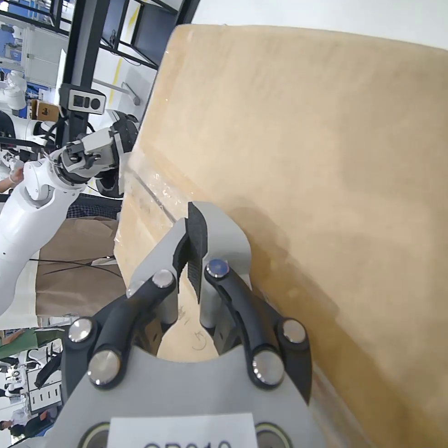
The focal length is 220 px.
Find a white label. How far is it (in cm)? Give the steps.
Position in the image: (218, 430)
Edge pixels: (109, 430), (255, 430)
Apparent size = 255 - 109 = 146 px
Physical size ≈ 3.3 cm
Distance from the camera = focal length × physical size / apparent size = 220 × 3.3 / 146 = 5.0 cm
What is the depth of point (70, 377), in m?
0.06
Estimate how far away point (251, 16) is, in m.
0.31
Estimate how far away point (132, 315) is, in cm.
7.0
